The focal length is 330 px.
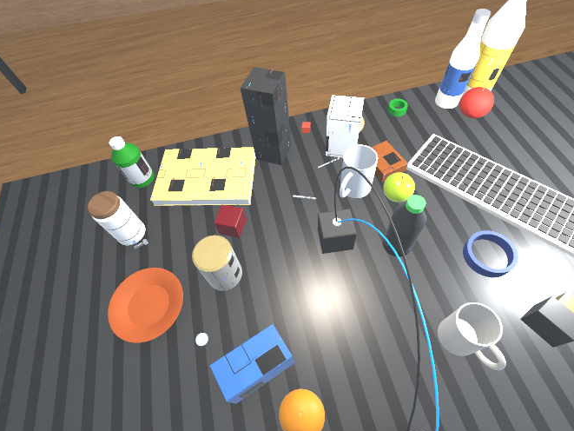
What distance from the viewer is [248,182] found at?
79.2cm

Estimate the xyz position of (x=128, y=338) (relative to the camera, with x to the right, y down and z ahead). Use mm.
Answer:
(-303, 234, 625)

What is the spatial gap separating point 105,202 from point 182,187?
0.18 meters

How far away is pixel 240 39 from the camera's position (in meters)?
2.54

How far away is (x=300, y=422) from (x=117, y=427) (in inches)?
12.75

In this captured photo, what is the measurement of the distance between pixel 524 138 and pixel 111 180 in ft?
3.44

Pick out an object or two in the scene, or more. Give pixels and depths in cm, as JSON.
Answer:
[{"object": "bottle", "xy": [405, 225], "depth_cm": 59.5}, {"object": "jar", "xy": [116, 217], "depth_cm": 66.4}, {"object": "box", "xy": [388, 161], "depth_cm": 78.8}, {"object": "keyboard", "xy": [524, 203], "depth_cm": 71.5}]

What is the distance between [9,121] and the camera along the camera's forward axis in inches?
88.11

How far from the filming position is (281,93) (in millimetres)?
708

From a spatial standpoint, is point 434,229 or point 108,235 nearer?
point 434,229

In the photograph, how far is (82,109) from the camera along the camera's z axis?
224.7 centimetres

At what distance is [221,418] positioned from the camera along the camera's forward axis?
0.56 metres

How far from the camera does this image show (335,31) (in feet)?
8.18

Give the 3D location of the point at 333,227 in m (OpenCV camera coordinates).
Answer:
(0.092, 0.023, 0.656)

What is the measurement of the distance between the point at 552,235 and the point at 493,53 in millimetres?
438

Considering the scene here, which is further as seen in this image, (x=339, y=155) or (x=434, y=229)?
(x=339, y=155)

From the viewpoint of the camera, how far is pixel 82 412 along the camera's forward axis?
0.58 metres
